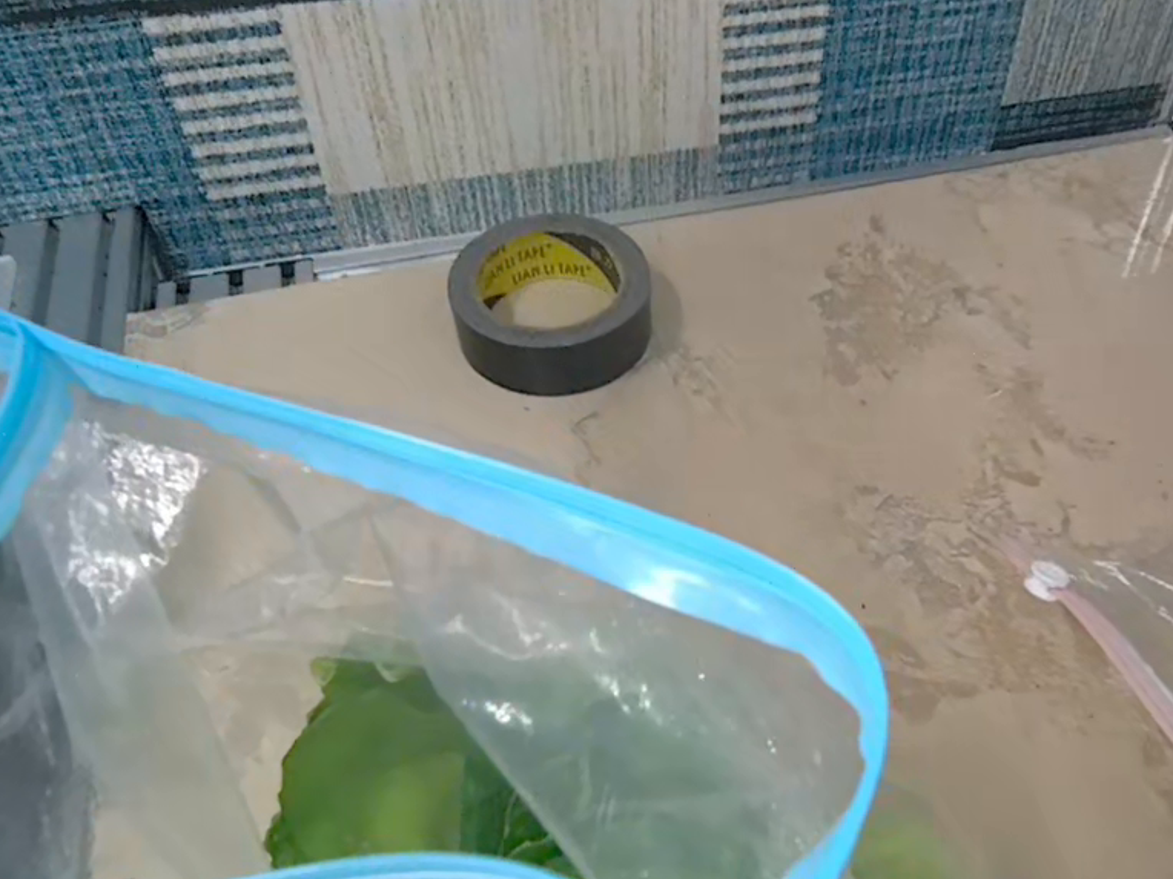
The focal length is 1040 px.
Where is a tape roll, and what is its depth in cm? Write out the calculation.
Position in the image: (558, 247)
Opposite edges: (450, 305), (650, 305)
Size in the image = 650 − 450 = 200 px
Real size ≈ 10.3 cm
Distance = focal length × real size ÷ size in the image = 1040 × 10.3 ÷ 200 = 53.6 cm
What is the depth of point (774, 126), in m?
0.70
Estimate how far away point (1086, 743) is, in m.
0.44
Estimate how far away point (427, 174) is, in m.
0.66
